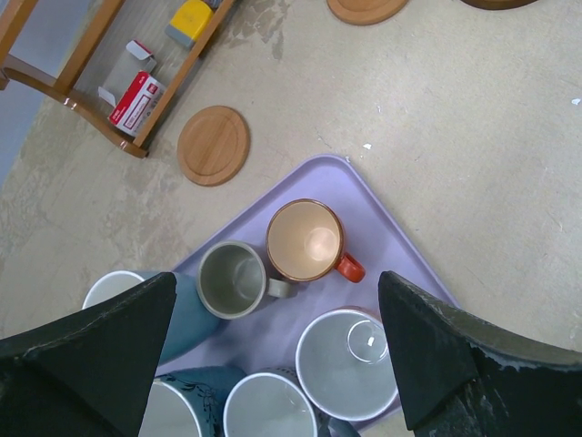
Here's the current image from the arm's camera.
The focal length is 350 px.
Query: distance camera the surface at x=309, y=22
Answer in cm. Tell me briefly.
Result: 36.9 centimeters.
Query: If I drew a straight line from the surface at x=71, y=307 to the surface at x=101, y=89, how long would it be, in cm? Tell me briefly.
Result: About 27.0 centimeters.
Query: Depth of the surface at x=287, y=419 from the viewer, in cm? Tell me briefly.
Result: Around 29.6 centimeters.
Query: Compare the surface at x=209, y=127 with the surface at x=564, y=309: which one is closer to the camera? Answer in a sentence.
Result: The surface at x=564, y=309 is closer.
Query: What is the distance between the camera and the surface at x=210, y=167, in cm? Tell me briefly.
Result: Close to 38.1 centimeters.
Query: What's the camera depth reading for the surface at x=71, y=307, in cm? Answer in a sentence.
Result: It's 43.7 centimeters away.
Query: In this picture, how far from the camera is the surface at x=101, y=89, in cm? Answer in a sentence.
Result: The depth is 42.4 centimeters.
